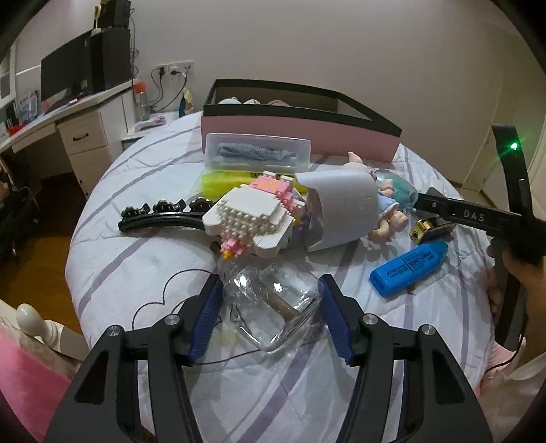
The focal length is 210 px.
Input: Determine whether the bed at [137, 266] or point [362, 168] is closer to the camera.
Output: Out of the bed at [137, 266] and point [362, 168], closest to the camera is the bed at [137, 266].
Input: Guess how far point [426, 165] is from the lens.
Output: Point [426, 165] is at a depth of 0.312 meters.
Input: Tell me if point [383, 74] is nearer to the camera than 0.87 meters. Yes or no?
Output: No
